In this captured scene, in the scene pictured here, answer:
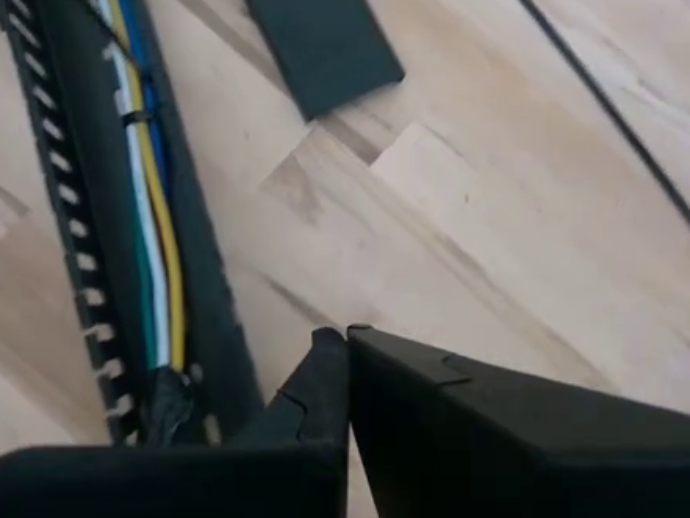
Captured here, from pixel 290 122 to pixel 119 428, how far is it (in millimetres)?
146

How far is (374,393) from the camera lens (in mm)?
81

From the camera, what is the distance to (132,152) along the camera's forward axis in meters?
0.21

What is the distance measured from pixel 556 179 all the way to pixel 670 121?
0.07 meters

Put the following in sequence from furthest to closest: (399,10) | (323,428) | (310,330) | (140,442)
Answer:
(399,10) > (310,330) > (140,442) > (323,428)

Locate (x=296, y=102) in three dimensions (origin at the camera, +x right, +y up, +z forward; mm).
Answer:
(-23, 72, 232)

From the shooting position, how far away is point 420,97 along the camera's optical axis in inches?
9.58

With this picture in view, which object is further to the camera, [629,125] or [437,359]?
[629,125]

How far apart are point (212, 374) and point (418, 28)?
187 mm

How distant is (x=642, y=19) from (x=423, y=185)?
146 millimetres

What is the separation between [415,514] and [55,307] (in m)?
0.19

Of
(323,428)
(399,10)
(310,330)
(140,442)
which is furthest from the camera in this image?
(399,10)

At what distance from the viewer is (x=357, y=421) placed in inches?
3.49

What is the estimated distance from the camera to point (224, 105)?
0.23m

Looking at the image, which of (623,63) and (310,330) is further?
(623,63)

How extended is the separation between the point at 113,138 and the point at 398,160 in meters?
0.13

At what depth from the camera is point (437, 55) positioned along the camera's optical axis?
24.8 centimetres

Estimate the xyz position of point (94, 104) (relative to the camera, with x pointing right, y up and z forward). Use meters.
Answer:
(-0.111, 0.069, 0.215)

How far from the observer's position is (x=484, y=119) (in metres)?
0.25

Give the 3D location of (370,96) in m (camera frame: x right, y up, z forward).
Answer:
(0.011, 0.076, 0.239)

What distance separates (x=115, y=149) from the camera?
213mm

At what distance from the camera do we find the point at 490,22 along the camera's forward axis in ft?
0.84

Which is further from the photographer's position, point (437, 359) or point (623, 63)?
point (623, 63)
